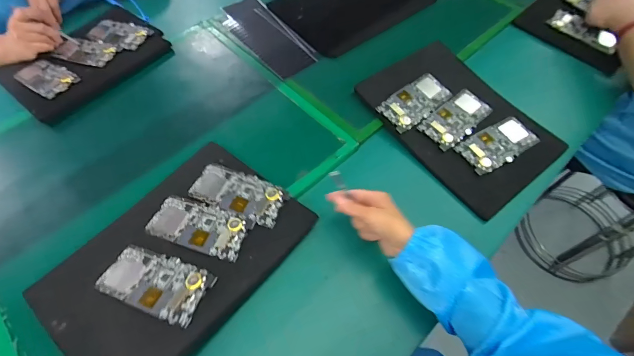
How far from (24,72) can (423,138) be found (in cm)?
82.4

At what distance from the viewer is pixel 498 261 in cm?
136.6

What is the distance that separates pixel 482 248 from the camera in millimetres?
597

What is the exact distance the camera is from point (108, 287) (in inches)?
17.72

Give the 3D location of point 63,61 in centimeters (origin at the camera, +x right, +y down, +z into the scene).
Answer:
(-54.1, -25.0, 72.5)

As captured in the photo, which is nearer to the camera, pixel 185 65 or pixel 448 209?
pixel 448 209

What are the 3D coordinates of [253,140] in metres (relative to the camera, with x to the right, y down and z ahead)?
(-0.122, -0.073, 0.650)

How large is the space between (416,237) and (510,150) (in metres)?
0.318

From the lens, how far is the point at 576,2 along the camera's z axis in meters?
0.884

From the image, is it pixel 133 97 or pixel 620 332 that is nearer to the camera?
pixel 133 97

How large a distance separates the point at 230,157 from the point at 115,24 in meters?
0.496

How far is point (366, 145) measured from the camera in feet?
2.216

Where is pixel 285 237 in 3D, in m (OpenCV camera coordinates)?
(-0.049, 0.092, 0.523)

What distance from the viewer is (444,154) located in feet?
2.032

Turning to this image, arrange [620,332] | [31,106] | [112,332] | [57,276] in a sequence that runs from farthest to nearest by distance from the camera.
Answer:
[620,332], [31,106], [57,276], [112,332]

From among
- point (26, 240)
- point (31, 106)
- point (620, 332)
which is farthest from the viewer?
point (620, 332)

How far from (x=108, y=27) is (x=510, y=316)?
0.967 metres

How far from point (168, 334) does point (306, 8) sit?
75.9 cm

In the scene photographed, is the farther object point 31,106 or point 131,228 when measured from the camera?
point 31,106

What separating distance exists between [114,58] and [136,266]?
48.8cm

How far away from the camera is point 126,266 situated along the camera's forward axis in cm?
47.3

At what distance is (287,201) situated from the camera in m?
0.538

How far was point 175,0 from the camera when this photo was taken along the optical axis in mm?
1740
